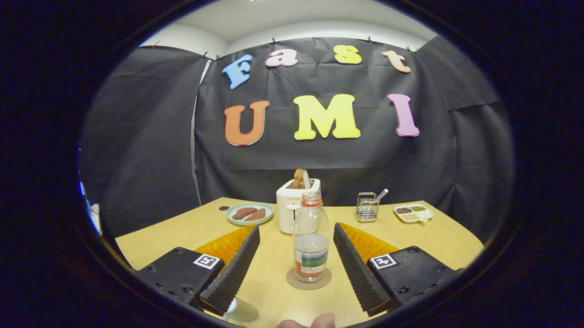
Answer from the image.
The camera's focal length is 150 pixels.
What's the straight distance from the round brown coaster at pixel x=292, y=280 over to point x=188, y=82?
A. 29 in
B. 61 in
B
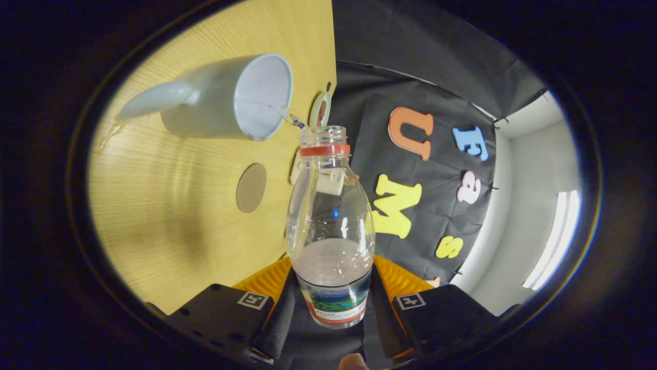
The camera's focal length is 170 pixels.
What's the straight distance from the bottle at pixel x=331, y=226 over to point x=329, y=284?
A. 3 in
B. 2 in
B
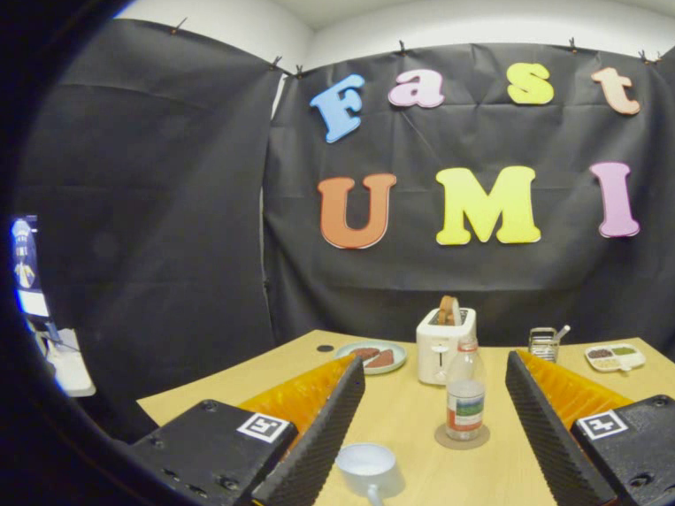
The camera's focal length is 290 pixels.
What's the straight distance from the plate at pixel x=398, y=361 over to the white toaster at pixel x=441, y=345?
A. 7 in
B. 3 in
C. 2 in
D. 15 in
A
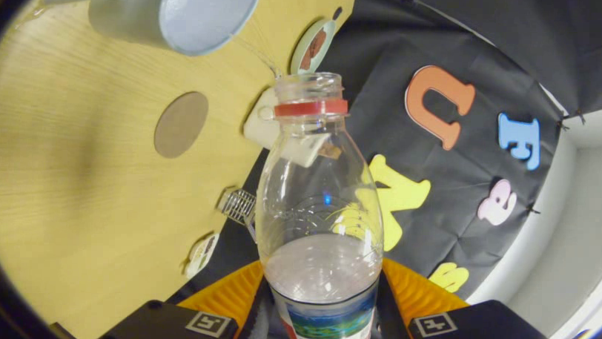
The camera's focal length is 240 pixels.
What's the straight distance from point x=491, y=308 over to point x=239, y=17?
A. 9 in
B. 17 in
A
